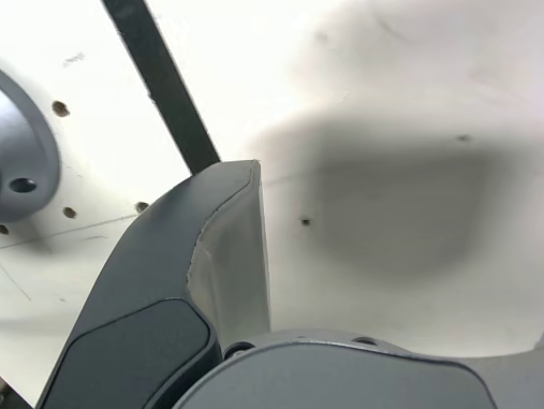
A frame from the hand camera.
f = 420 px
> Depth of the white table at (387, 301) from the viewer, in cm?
26.1 centimetres.
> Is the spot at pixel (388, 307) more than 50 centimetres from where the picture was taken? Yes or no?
No.
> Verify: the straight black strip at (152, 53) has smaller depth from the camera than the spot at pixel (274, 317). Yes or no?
Yes.
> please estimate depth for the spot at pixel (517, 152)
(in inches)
7.8 inches.
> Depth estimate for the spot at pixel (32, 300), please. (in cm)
31.1 centimetres.
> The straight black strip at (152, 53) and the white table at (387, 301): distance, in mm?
195 millimetres.
